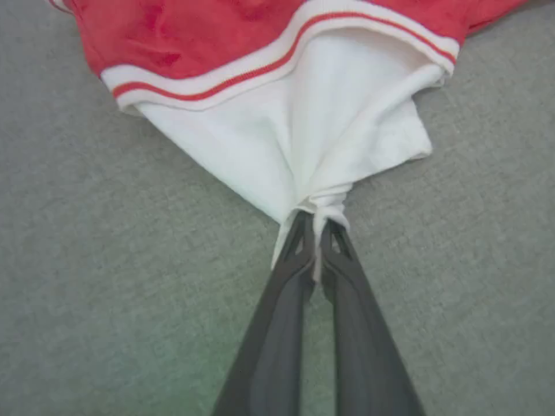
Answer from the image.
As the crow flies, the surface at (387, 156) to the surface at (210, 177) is 7.2 cm.
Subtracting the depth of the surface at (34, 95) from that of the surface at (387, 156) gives -2.7 cm.
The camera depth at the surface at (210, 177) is 11.7 cm.
